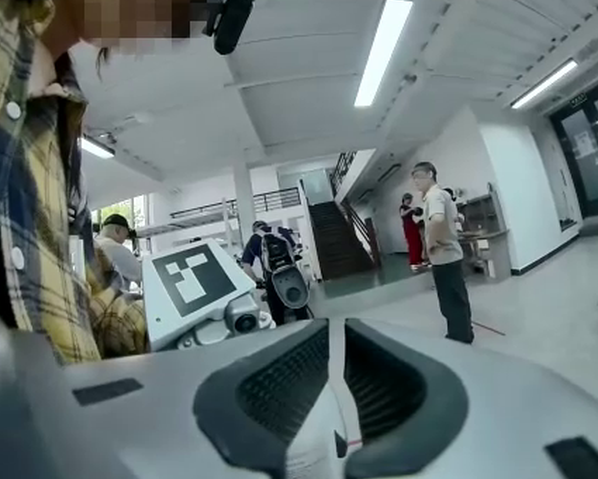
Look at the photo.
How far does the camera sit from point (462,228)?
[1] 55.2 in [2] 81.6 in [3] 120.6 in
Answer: [3] 120.6 in
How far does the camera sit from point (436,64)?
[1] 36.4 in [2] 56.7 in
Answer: [2] 56.7 in
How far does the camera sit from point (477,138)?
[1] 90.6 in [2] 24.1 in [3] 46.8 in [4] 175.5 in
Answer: [1] 90.6 in
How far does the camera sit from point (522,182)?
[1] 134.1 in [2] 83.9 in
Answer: [2] 83.9 in
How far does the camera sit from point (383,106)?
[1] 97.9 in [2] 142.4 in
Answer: [1] 97.9 in
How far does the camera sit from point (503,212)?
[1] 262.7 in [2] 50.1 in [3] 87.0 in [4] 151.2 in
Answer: [3] 87.0 in
